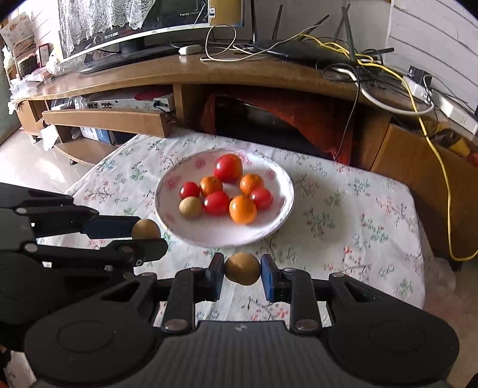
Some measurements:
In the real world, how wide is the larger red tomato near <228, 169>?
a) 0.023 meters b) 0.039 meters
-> b) 0.039 meters
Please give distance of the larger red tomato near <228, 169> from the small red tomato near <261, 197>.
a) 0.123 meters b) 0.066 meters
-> b) 0.066 meters
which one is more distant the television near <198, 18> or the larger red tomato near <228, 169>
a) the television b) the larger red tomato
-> a) the television
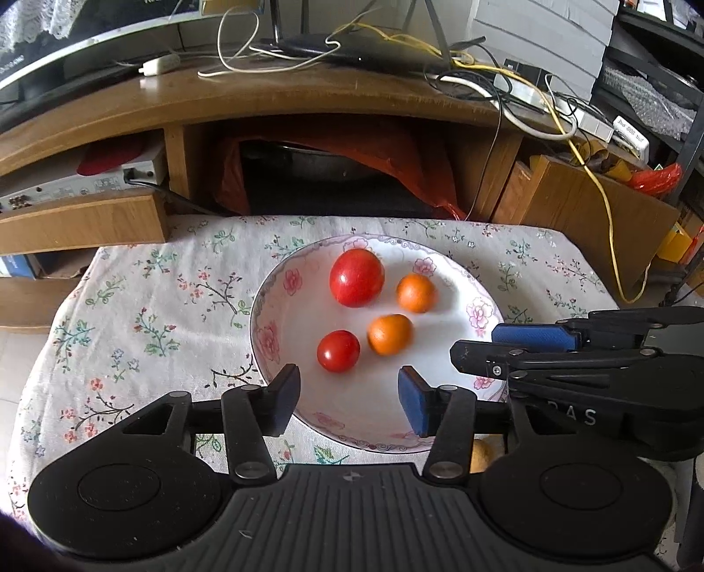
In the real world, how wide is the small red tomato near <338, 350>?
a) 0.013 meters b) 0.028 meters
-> b) 0.028 meters
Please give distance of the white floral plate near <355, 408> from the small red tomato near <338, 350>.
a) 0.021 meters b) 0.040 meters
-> b) 0.040 meters
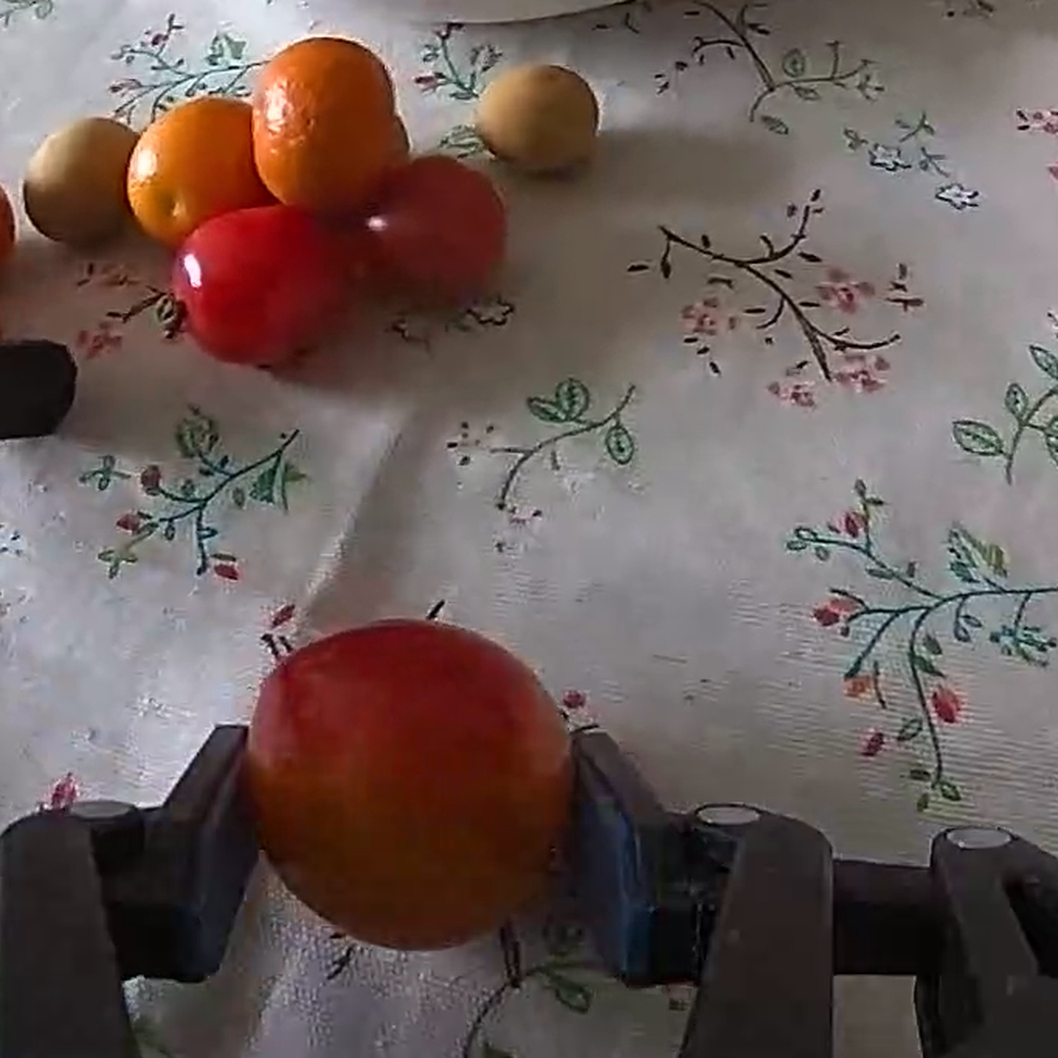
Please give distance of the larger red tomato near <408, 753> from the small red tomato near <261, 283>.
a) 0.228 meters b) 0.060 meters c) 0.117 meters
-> c) 0.117 meters
